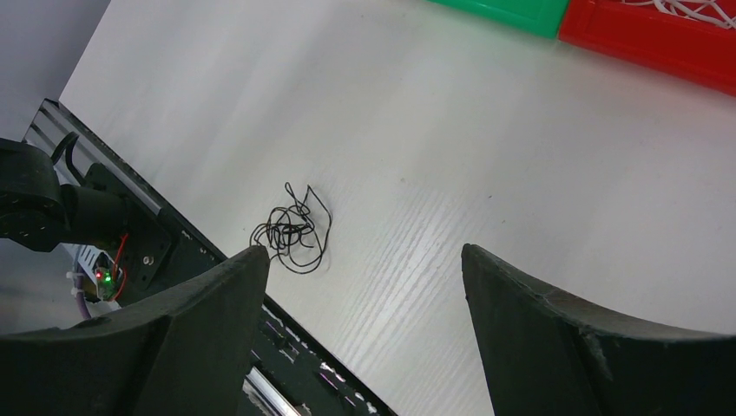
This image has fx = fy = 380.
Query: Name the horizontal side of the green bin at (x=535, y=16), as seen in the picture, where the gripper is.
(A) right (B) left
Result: (B) left
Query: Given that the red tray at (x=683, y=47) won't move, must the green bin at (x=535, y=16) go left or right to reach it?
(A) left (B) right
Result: (B) right
